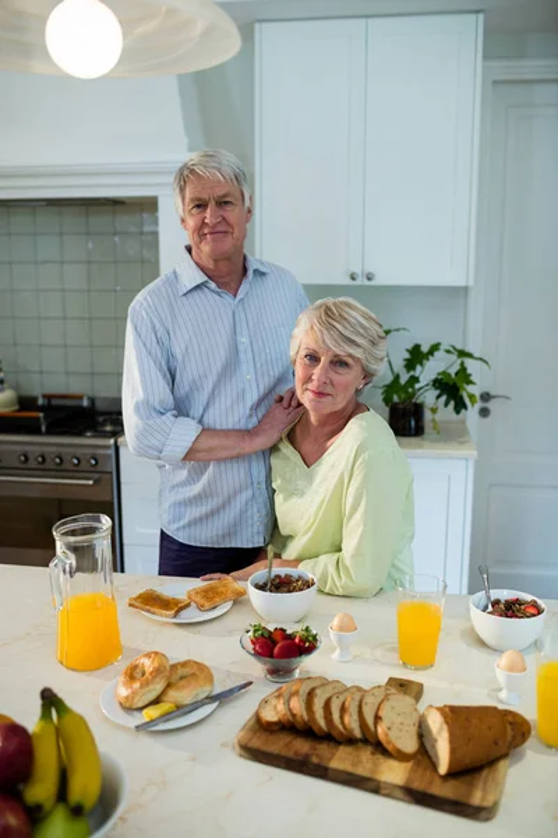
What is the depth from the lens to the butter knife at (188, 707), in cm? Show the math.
Edge pixels: (135, 729), (252, 684)
Real span across the view ≈ 19.0 cm
Apparent span = √((252 − 135)² + (729 − 684)²) = 125 px
Focal length ≈ 750 px
Distance from the camera = focal length × real span / apparent span = 750 × 19.0 / 125 = 114.0 cm
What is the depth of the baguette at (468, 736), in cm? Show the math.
Edge pixels: (420, 735), (530, 735)
Real span across the view ≈ 14.8 cm
Apparent span = 530 − 420 = 110 px
Distance from the camera = focal length × real span / apparent span = 750 × 14.8 / 110 = 100.9 cm
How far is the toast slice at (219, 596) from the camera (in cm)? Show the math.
Edge pixels: (189, 602), (239, 583)
Real span across the view ≈ 10.9 cm
Apparent span = √((239 − 189)² + (602 − 583)²) = 53 px
Distance from the camera = focal length × real span / apparent span = 750 × 10.9 / 53 = 154.2 cm
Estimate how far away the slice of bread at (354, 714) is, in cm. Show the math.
Edge pixels: (354, 686), (352, 741)
Real span across the view ≈ 7.6 cm
Apparent span = √((354 − 352)² + (741 − 686)²) = 55 px
Distance from the camera = focal length × real span / apparent span = 750 × 7.6 / 55 = 103.6 cm
